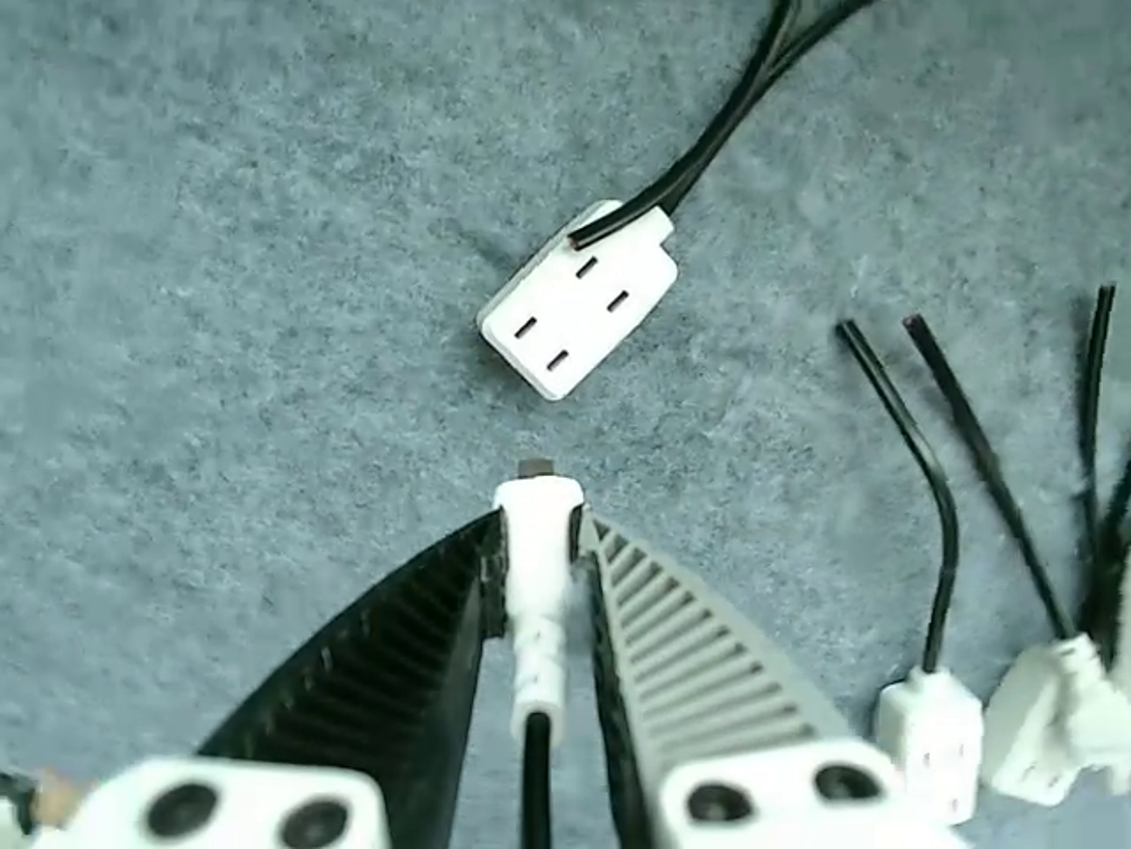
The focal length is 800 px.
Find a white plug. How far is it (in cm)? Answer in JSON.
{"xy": [571, 301], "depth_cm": 20.7}
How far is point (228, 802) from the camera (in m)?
0.07
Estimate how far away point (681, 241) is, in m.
0.23
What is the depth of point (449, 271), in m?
0.22
